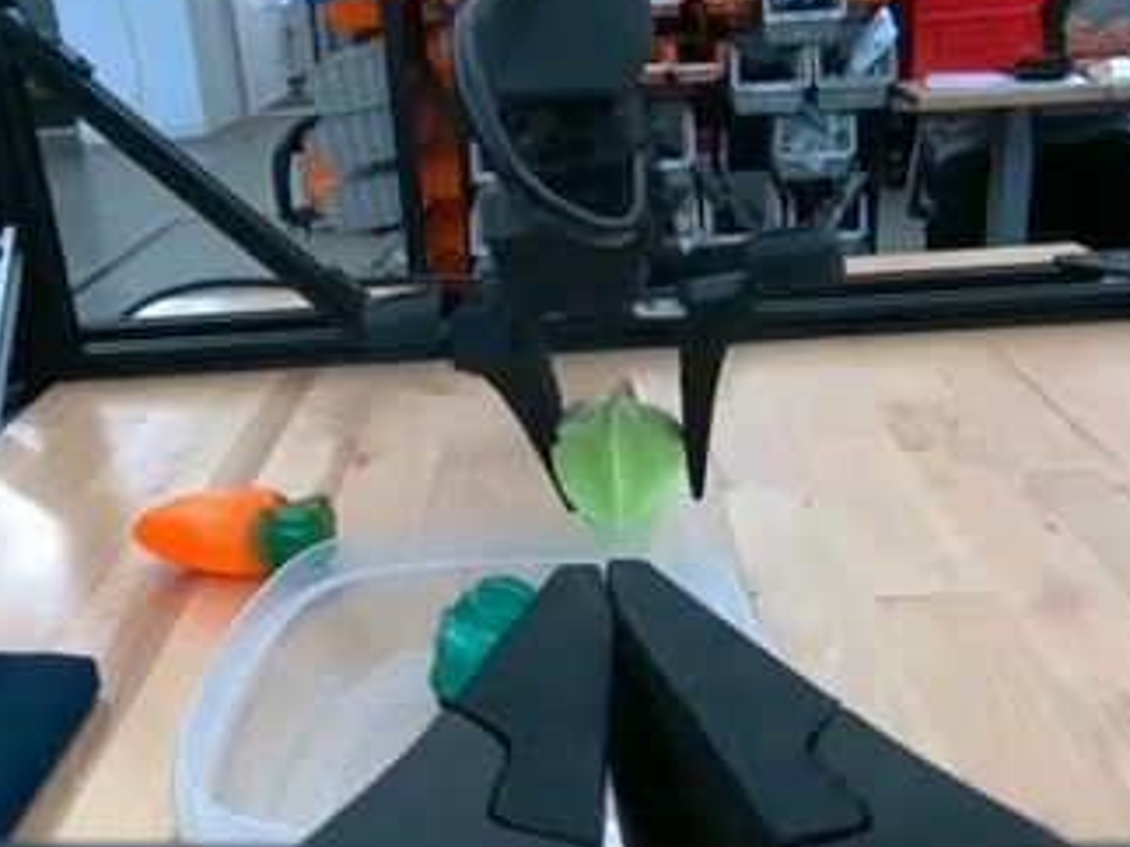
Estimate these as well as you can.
Passing an item from the spot of the carrot to the spot of the light yellow-green leafy toy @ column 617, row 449, which image direction does it move: right or left?
(1) right (2) left
1

With x counting up from the image's left edge, would assigning the light yellow-green leafy toy's x to the carrot by mistake give an x that is too small or too large?
(1) too large (2) too small
1

